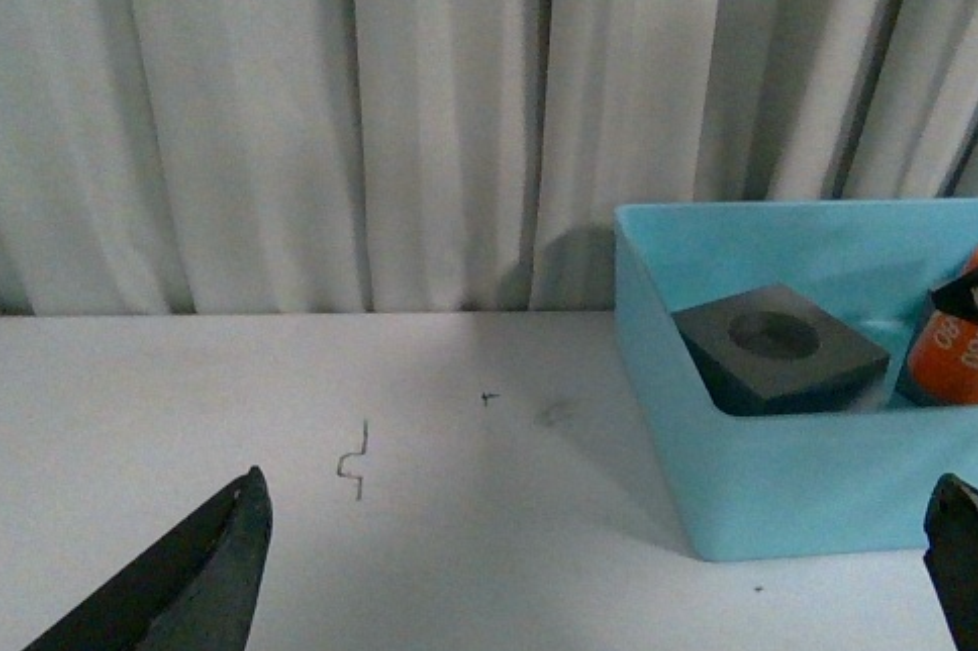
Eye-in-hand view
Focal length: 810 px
> Please report the up or down distance, in the wrist camera image, between the gripper's pointing line and the bin at (x=815, y=486). Measure in inches.
Down 7.6 inches
> Sideways adjustment for the bin at (x=815, y=486)? Measure in inches.
Right 5.4 inches
